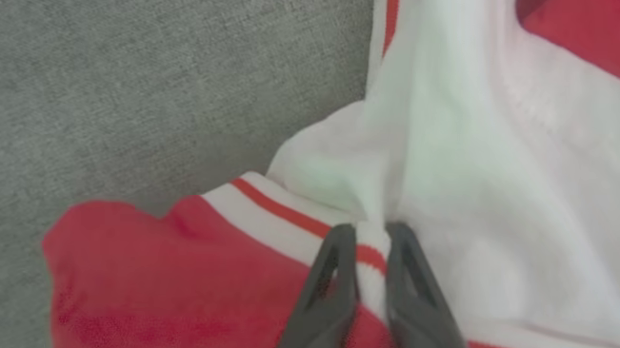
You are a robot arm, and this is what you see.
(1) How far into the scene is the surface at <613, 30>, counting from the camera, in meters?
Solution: About 0.100 meters from the camera.
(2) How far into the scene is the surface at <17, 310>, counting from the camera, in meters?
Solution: About 0.162 meters from the camera.
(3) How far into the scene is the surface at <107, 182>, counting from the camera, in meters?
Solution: About 0.160 meters from the camera.
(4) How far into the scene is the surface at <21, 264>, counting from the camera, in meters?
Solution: About 0.162 meters from the camera.
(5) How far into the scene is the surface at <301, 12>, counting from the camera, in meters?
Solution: About 0.156 meters from the camera.
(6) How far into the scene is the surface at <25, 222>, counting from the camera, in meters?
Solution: About 0.162 meters from the camera.
